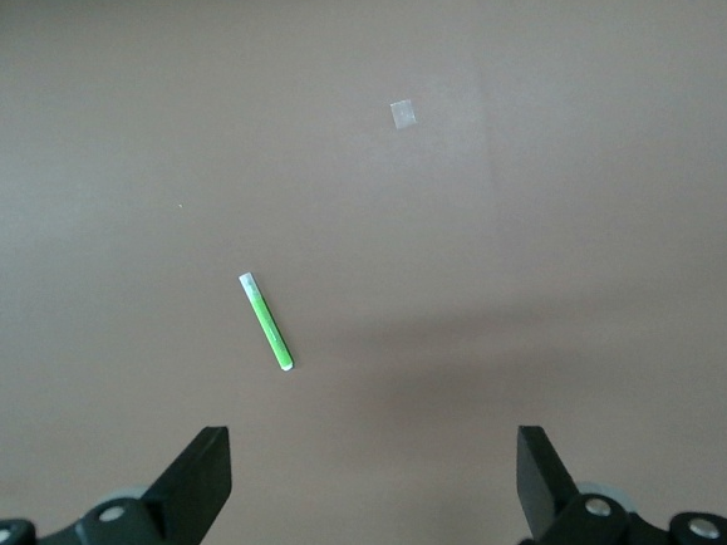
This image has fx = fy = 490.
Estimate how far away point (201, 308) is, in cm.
62.5
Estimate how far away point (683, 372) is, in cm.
56.4
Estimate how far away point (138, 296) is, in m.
0.633
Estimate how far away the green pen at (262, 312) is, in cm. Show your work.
Physical size ~ 13.3 cm
Edges: (244, 274), (289, 369)
Apparent size = sqrt((289 - 244)**2 + (369 - 274)**2) = 105 px
Depth = focal length * physical size / apparent size = 490 * 13.3 / 105 = 62.1 cm
